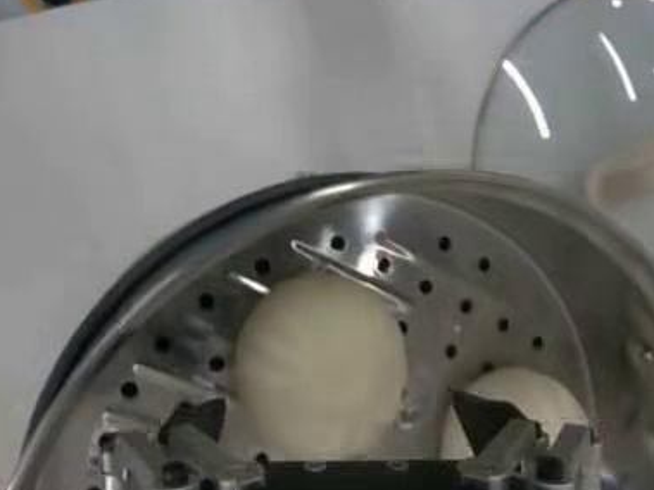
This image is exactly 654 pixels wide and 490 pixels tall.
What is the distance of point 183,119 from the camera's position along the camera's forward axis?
371mm

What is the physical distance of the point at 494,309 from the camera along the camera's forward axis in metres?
0.287

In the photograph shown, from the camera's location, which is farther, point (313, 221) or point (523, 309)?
point (523, 309)

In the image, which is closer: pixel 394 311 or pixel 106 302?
pixel 106 302

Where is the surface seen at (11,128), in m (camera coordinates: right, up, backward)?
(-0.188, 0.069, -0.338)

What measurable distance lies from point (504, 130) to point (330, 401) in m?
0.302

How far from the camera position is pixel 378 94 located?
1.366 ft

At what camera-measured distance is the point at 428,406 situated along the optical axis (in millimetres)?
283

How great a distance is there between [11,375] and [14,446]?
46 millimetres

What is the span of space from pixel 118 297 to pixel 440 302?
14.9 cm

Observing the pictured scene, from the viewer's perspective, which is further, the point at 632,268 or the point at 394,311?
the point at 394,311

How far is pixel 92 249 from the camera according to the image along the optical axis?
355mm

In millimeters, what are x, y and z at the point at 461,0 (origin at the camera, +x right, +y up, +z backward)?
(100, 181, -435)

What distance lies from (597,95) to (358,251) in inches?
12.96

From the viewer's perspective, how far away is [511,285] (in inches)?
11.38

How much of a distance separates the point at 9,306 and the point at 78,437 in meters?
0.156

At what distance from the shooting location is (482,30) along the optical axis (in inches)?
17.43

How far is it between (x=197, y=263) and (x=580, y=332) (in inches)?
8.16

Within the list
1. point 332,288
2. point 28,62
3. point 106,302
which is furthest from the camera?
point 28,62

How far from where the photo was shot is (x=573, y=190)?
47.8 centimetres

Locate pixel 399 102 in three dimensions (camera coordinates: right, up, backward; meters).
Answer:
(0.053, 0.103, -0.422)

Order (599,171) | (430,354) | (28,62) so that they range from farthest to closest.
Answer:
(599,171), (28,62), (430,354)

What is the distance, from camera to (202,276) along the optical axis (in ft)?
0.772
